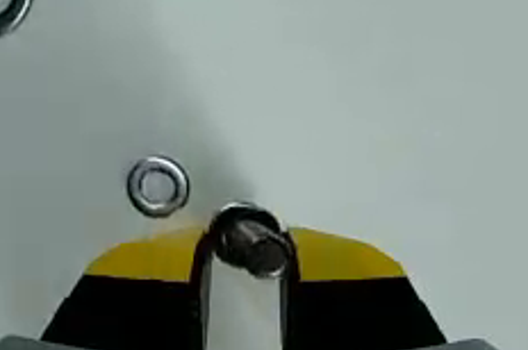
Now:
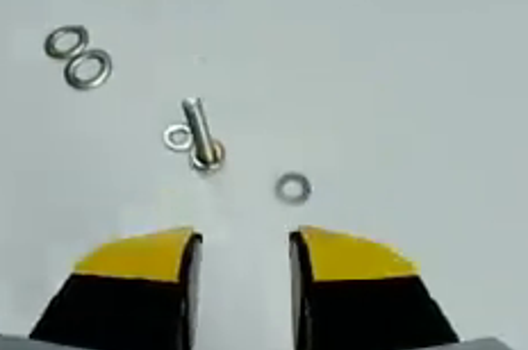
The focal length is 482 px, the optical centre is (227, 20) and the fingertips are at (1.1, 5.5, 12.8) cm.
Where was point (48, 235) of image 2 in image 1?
out of view
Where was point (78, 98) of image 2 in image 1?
out of view
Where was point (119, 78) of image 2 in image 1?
[41, 22]
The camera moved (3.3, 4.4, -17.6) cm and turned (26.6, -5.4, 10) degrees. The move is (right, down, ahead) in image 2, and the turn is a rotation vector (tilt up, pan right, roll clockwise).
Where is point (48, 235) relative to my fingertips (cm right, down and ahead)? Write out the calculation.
In image 1: out of view, so can't triangulate
Estimated depth ~ 24.0 cm
Right of the camera ~ -10.1 cm
Down from the camera ~ 12.2 cm
Offset = (right, down, depth) - fingertips = (-10.1, 12.2, 24.0) - (1.1, 5.5, 12.8) = (-11.2, 6.7, 11.2) cm
Would the fingertips close on that exact spot? no
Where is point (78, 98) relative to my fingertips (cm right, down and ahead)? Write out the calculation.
In image 1: out of view, so can't triangulate
Estimated depth ~ 31.2 cm
Right of the camera ~ -10.1 cm
Down from the camera ~ 5.3 cm
Offset = (right, down, depth) - fingertips = (-10.1, 5.3, 31.2) - (1.1, 5.5, 12.8) = (-11.2, -0.2, 18.4) cm
Would the fingertips close on that exact spot? no
